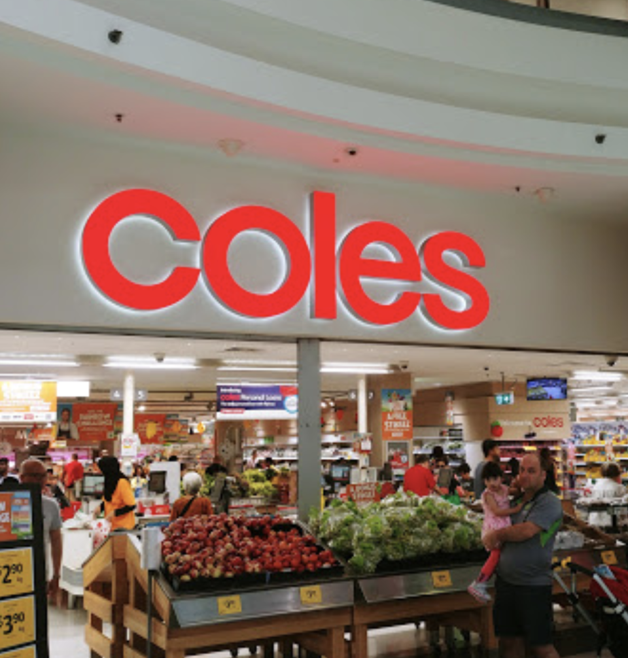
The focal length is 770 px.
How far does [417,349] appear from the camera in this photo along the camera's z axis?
9578 mm

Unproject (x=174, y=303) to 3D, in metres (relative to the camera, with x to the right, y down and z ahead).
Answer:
(-1.19, -0.22, 6.56)

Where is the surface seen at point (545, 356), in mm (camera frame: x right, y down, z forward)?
(3263, 383, 10828)

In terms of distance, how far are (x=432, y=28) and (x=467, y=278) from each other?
8.15ft

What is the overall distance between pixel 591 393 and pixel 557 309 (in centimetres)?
1223

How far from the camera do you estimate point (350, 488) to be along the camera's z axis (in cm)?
880

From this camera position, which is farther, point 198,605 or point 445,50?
point 445,50

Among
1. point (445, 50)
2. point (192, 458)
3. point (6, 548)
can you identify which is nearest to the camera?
point (6, 548)

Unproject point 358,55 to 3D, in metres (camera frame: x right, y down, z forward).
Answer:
(0.38, -2.37, 6.65)

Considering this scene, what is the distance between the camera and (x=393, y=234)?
7.59 m

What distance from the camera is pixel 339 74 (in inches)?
261

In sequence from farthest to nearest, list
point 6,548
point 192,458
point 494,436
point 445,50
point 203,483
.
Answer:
point 192,458 > point 494,436 > point 203,483 > point 445,50 > point 6,548

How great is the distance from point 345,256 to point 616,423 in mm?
16960

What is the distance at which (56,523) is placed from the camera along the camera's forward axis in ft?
22.1

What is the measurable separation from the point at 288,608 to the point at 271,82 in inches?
154

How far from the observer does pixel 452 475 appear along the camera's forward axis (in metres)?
12.2

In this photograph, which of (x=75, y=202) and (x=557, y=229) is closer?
(x=75, y=202)

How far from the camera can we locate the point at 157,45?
552 cm

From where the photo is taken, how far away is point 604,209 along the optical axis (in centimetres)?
859

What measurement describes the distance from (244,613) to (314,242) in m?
3.50

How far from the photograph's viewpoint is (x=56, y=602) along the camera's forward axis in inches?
327

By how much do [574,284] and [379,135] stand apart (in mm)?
3247
